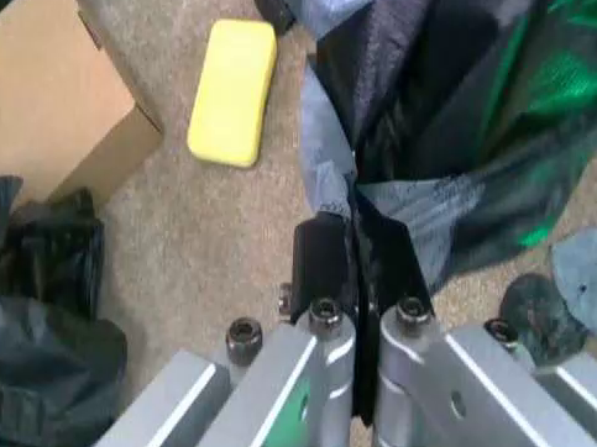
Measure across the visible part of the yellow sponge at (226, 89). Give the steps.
Real size ~ 6.8 cm
Opposite edges: (199, 85), (266, 97)
Apparent size = sqrt((266 - 199)**2 + (97 - 85)**2) = 68 px
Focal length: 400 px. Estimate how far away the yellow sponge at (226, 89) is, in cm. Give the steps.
Depth = focal length * real size / apparent size = 400 * 6.8 / 68 = 40.0 cm
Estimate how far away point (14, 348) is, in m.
0.284
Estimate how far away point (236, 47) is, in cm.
39.1
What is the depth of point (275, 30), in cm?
41.5
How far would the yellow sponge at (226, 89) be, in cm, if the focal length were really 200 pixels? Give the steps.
Depth = focal length * real size / apparent size = 200 * 6.8 / 68 = 20.0 cm
